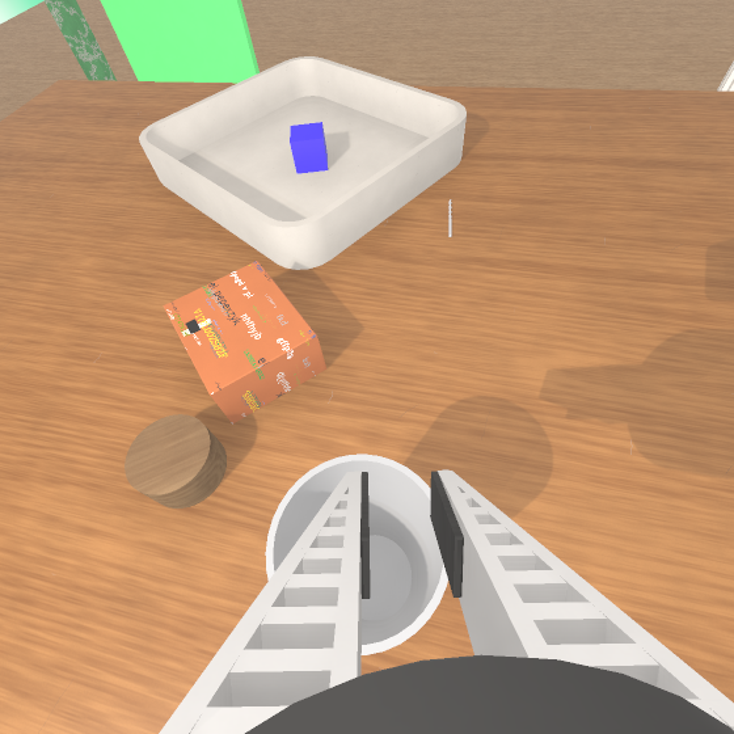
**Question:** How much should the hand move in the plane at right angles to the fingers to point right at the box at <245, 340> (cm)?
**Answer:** left 9.8; up 2.5

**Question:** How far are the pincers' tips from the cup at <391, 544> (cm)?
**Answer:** 14.5

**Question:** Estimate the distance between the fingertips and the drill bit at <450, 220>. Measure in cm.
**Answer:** 36.1

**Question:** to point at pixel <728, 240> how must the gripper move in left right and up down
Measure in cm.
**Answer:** right 32.9; up 10.6

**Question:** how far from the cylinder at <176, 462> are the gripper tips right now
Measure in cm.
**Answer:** 19.4

